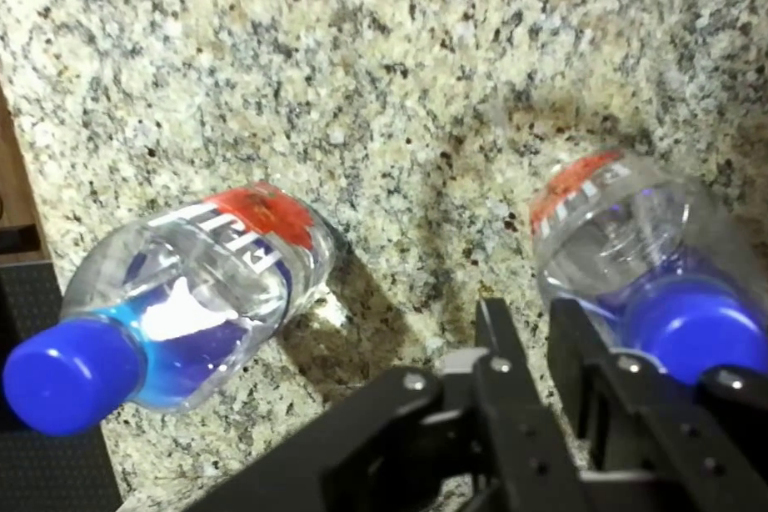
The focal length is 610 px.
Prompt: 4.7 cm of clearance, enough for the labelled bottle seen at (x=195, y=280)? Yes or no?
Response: No.

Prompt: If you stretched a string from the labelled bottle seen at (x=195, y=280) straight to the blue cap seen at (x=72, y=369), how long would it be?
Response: Roughly 5.3 cm.

